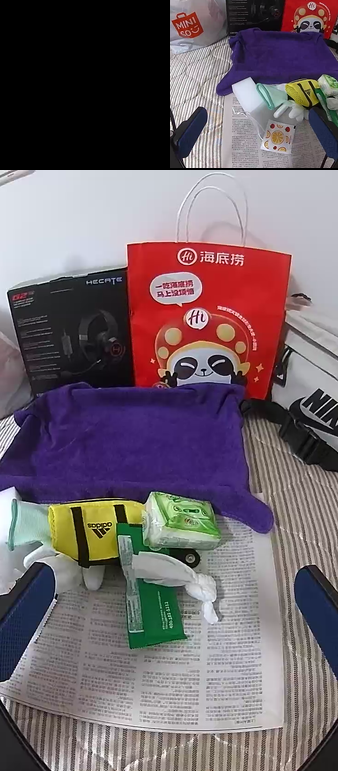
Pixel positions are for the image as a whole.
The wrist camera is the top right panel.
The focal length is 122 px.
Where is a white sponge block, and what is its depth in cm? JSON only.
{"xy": [247, 96], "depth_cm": 25.2}
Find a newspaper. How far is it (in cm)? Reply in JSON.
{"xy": [276, 159], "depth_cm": 18.9}
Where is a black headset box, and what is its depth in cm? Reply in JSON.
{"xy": [254, 3], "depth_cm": 36.8}
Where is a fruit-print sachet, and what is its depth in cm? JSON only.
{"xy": [277, 136], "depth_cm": 22.2}
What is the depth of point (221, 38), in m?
0.44
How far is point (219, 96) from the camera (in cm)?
28.4
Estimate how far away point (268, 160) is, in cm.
18.8
